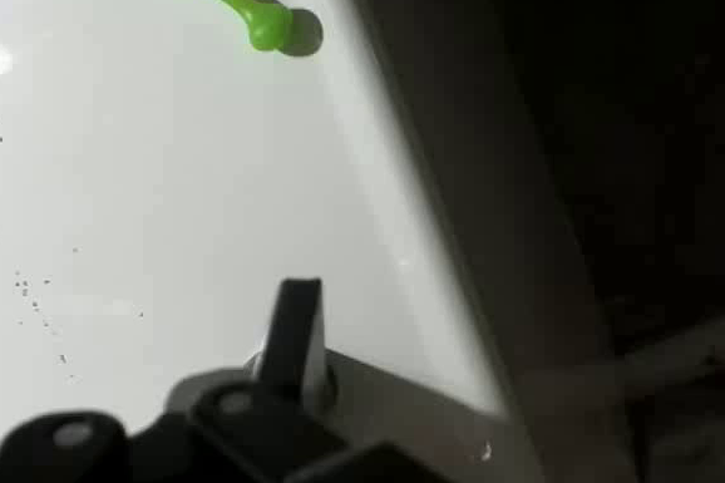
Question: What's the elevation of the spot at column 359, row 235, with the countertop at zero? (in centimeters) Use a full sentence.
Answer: Relative to the countertop, the height of the spot at column 359, row 235 is 0.0 centimetres.

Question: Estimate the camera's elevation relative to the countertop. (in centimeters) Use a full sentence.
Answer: The camera is 35.2 centimetres above the countertop.

